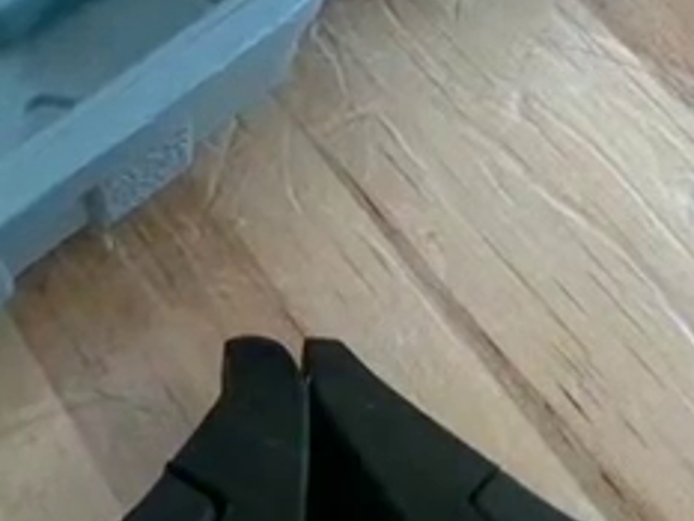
The z-distance from the camera to the point at x=388, y=150 is 128 mm.
The camera sees the point at x=224, y=183 at a depth of 125 mm.
From the viewpoint of this photo, the point at x=352, y=311 is 119 mm away.
The point at x=498, y=361 has a depth from the camera of 118 mm.
Of the point at x=600, y=64 and the point at x=195, y=403, the one with the larger depth is the point at x=600, y=64.
